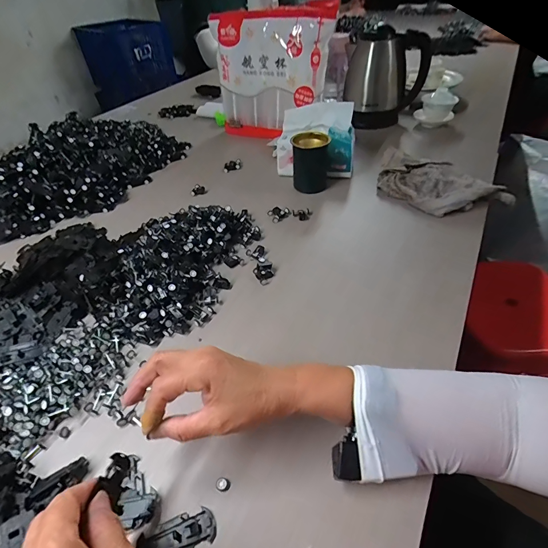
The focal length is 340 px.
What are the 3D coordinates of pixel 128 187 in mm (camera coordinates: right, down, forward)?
(-327, -194, 775)

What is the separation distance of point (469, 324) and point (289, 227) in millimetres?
433

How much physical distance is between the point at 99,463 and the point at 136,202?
525 millimetres

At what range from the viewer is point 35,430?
367 millimetres

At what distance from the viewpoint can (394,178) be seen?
0.67m

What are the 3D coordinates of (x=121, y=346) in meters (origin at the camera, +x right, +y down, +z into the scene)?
(-0.198, 0.094, 0.446)

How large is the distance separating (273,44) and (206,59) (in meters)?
1.02

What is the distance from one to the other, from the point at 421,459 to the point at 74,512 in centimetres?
27.8

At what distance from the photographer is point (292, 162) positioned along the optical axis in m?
0.72

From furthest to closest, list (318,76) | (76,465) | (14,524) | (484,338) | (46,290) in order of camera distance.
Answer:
(318,76)
(484,338)
(46,290)
(76,465)
(14,524)

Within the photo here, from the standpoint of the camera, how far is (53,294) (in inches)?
19.96

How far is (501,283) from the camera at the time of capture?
2.682 feet

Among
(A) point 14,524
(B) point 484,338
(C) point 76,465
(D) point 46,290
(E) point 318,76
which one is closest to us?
(A) point 14,524

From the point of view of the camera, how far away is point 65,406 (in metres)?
0.38

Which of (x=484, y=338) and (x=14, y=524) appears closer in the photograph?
(x=14, y=524)

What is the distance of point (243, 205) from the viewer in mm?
677

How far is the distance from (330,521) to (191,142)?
3.059 ft

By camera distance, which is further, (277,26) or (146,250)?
(277,26)

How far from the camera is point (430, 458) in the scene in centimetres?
31.2

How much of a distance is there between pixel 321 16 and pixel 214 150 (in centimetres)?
37.8

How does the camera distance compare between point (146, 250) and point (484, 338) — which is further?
point (484, 338)

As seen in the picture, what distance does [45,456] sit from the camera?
0.36 m

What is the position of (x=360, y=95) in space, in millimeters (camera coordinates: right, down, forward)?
(243, -499, 964)
